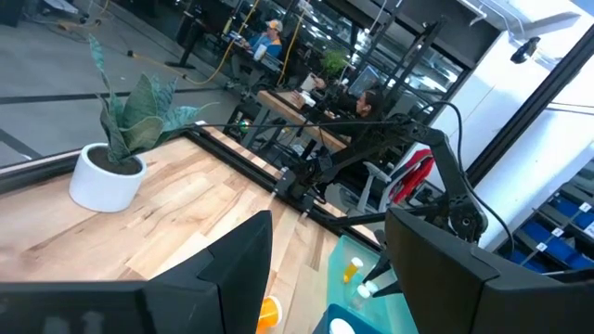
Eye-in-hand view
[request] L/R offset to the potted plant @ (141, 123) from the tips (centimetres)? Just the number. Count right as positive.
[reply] -23.1
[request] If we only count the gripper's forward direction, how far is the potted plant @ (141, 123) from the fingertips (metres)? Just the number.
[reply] 0.313
